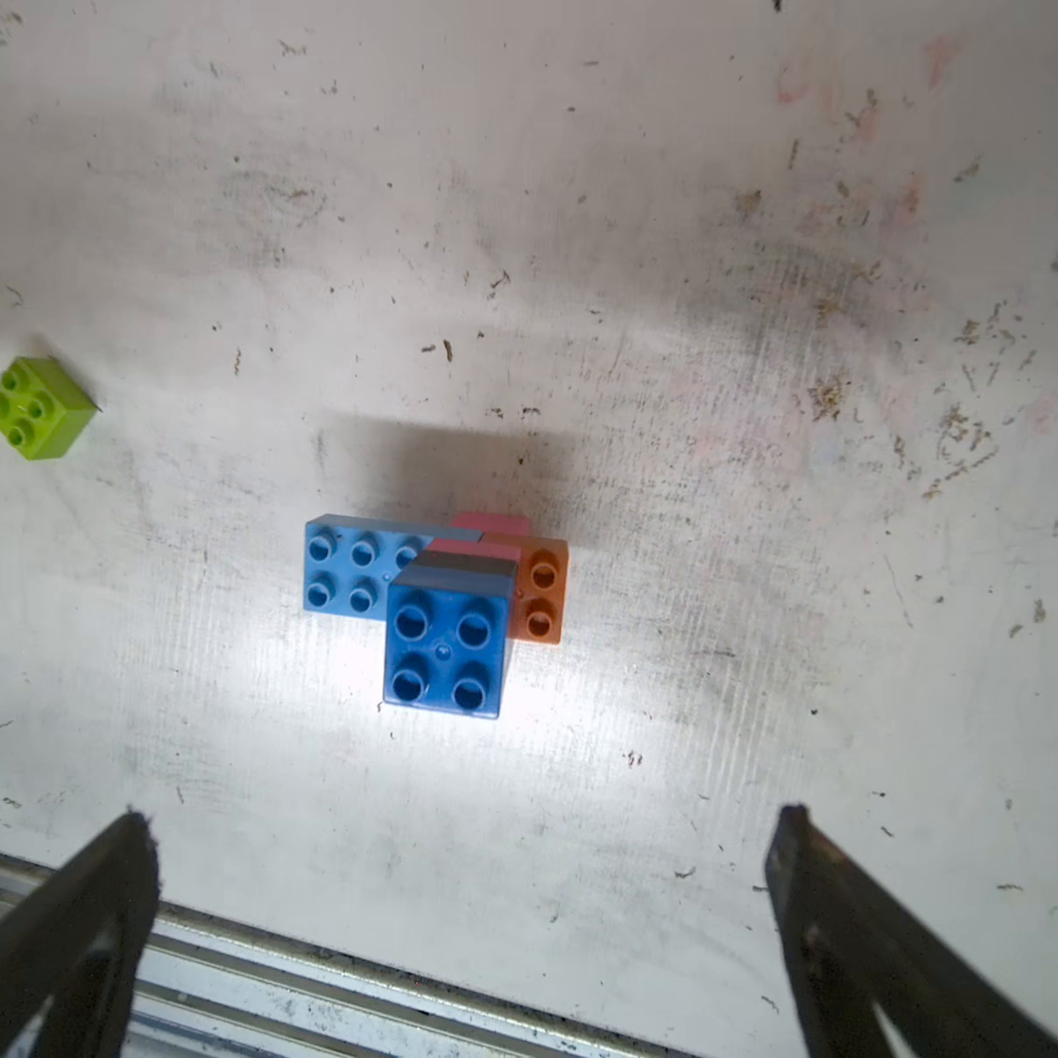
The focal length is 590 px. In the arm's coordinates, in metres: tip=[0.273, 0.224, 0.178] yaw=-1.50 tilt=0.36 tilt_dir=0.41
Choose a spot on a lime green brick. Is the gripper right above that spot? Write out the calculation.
Lime green brick: pixel (40, 409)
Where the gripper would land: (494, 694)
Gap right in the image ≈ -0.213 m
Gap up in the image ≈ 0.072 m
Image right, in the arm's axes = (cos(yaw), sin(yaw)) = (cos(-1.50), sin(-1.50)) = (0.071, -0.997)
Image up, in the arm's axes = (-sin(yaw), cos(yaw)) = (0.997, 0.071)
Move = gap right × image right + gap up × image up = -0.213 × (0.071, -0.997) + 0.072 × (0.997, 0.071) = (0.057, 0.217) m
Goal = tip + move = (0.273, 0.224) + (0.057, 0.217) = (0.330, 0.441) m
Distance to move = √(0.057² + 0.217²) = 0.224 m
Lined up (within 0.02 m)? 0.224 ≥ 0.02, so no
